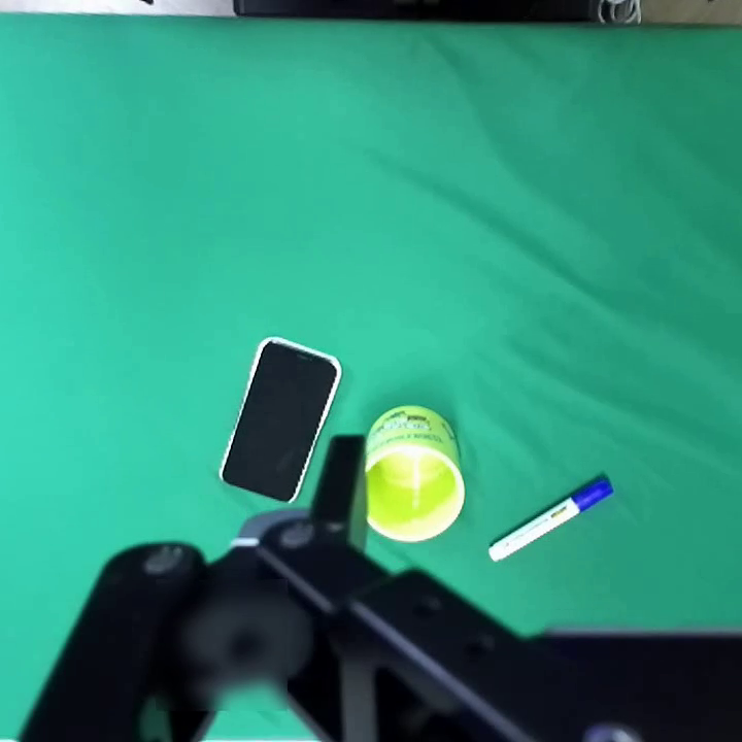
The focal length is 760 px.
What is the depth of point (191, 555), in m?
0.110
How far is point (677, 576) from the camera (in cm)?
75.3
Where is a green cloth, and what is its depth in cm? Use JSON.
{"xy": [669, 245], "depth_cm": 65.1}
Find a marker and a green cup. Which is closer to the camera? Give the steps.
Marker: at (596, 491), depth ≈ 71.0 cm
Green cup: at (416, 429), depth ≈ 63.7 cm
Depths: 63.7 < 71.0
Closer: green cup
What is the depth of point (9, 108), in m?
0.602
